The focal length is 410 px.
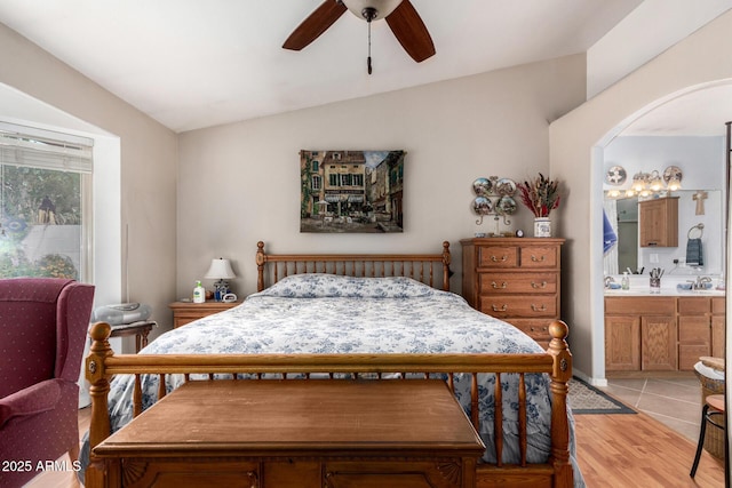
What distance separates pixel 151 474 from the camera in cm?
113

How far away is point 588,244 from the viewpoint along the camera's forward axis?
373 centimetres

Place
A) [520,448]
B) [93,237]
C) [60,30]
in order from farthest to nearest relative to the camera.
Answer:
[93,237], [60,30], [520,448]

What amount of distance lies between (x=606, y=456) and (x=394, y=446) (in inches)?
79.0

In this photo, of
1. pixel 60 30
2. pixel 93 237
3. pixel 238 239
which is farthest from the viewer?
pixel 238 239

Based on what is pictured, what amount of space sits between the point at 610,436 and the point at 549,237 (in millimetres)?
1862

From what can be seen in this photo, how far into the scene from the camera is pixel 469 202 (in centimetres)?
431

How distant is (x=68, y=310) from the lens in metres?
2.00

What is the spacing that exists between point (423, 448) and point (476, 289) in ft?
9.29

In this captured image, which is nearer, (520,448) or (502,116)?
(520,448)

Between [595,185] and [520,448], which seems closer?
[520,448]

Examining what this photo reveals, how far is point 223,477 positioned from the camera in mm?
1151

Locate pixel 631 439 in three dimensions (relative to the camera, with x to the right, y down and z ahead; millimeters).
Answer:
(1692, 1245, 2609)

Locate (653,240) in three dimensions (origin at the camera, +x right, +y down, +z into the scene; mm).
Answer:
(3089, -37, 4402)

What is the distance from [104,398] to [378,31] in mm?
2824

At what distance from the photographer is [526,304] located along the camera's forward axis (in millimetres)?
3783

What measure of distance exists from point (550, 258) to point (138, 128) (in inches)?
154

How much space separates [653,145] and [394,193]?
113 inches

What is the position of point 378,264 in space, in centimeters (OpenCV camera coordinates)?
(12, 21, 427)

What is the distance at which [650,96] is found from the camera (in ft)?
9.80

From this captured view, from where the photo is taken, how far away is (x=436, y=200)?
430cm

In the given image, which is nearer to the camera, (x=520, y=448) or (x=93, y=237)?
(x=520, y=448)

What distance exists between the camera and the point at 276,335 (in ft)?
6.71
